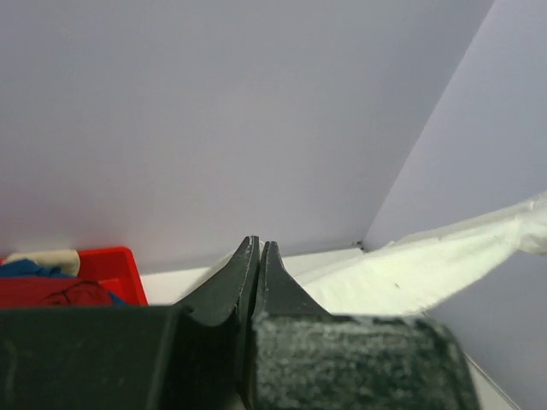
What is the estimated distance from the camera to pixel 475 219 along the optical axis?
829 millimetres

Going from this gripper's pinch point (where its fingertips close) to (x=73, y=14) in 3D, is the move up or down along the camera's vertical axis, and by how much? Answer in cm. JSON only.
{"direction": "up", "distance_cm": 26.3}

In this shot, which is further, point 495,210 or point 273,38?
point 495,210

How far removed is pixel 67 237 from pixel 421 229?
872mm

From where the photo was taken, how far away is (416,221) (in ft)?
3.17

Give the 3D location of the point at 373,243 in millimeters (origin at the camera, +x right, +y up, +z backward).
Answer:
(335, -112, -1100)

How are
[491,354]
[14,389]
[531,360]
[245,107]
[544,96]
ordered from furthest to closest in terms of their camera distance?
[491,354], [531,360], [544,96], [245,107], [14,389]

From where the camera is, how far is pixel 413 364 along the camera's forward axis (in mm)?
31

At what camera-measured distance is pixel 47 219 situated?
564mm

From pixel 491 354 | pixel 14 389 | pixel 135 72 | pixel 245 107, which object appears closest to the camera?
pixel 14 389

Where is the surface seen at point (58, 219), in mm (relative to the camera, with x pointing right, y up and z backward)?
(-368, -18, -574)

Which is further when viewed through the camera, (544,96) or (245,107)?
(544,96)

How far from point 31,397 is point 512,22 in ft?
3.27

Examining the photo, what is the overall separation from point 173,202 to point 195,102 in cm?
20.8

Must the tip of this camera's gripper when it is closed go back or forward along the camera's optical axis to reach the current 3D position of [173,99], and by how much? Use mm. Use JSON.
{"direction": "forward", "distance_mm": 396}

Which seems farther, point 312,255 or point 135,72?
point 312,255

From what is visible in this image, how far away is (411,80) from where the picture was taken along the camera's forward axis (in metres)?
0.79

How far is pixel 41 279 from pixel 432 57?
91.1cm

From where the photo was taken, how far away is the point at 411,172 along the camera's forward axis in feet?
3.18

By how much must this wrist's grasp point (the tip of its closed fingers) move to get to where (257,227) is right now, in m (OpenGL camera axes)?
(-0.030, -0.029, -0.685)

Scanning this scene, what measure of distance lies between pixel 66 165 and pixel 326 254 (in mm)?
710

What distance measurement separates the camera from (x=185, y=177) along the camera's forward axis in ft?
2.12

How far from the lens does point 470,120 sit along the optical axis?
0.82 meters

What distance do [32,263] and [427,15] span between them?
2.935 ft

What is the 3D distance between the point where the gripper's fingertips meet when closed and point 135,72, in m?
0.45

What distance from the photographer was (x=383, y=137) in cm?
85.9

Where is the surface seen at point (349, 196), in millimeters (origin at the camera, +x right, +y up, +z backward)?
(220, 34, -945)
